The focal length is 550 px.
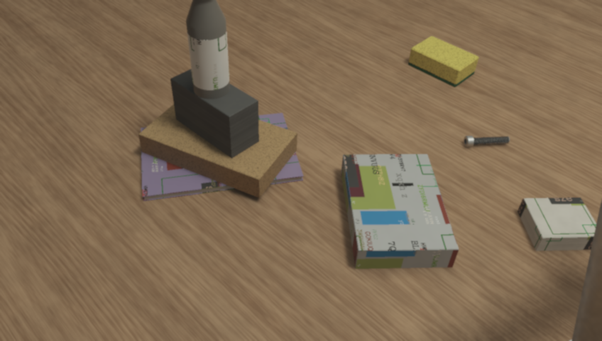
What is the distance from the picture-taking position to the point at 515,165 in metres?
0.871

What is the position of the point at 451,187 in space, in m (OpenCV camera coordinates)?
(0.226, 0.025, 0.830)

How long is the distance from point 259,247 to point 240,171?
11.2 centimetres

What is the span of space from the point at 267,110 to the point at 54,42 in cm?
47.6

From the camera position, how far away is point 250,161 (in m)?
0.786

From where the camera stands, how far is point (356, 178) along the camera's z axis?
78.1cm

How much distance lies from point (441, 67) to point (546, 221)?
386 millimetres

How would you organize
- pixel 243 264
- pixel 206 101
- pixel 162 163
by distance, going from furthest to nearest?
pixel 162 163, pixel 206 101, pixel 243 264

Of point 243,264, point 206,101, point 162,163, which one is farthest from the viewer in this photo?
point 162,163

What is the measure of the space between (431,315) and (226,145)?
354mm

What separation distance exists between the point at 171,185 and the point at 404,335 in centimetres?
38.2

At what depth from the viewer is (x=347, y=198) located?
2.549ft

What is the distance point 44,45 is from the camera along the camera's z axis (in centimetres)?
108.2

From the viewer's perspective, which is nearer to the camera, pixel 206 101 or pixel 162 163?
pixel 206 101

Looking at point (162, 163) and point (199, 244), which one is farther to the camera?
point (162, 163)

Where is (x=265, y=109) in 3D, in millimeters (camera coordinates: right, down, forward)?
(-62, -105, 955)

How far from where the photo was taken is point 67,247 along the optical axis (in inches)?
28.32

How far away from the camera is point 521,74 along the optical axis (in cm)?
107.0

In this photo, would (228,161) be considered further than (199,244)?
Yes

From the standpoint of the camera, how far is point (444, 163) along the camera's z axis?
0.868 meters

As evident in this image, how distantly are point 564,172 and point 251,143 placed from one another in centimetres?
48.8

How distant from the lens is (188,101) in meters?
0.795

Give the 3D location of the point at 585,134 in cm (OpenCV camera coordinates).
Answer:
(48.1, -6.1, 93.7)
